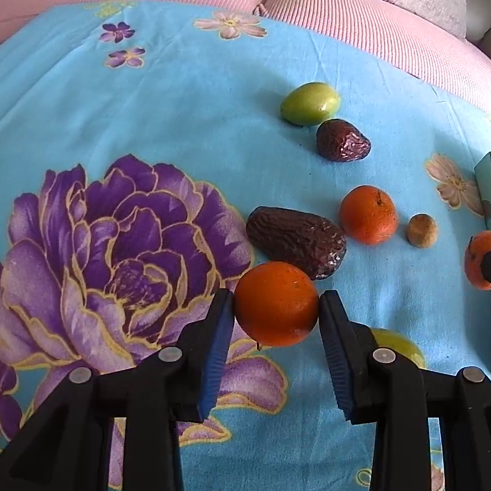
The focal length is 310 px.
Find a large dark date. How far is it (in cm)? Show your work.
Pixel: (295, 241)
Endpoints: (249, 215), (342, 260)
Apparent span = √((342 - 249)² + (260 - 215)²) = 103 px
True span ≈ 5.6 cm
Distance from the camera = focal length × true span / apparent span = 310 × 5.6 / 103 = 16.9 cm
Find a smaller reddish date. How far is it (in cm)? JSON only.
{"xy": [341, 140], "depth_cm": 21.7}
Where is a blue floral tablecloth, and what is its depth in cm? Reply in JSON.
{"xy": [118, 115], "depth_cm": 20.1}
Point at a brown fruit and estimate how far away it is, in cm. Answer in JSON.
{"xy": [421, 230], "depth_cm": 19.7}
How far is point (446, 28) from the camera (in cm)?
60.2
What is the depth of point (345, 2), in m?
0.497
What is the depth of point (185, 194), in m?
0.181
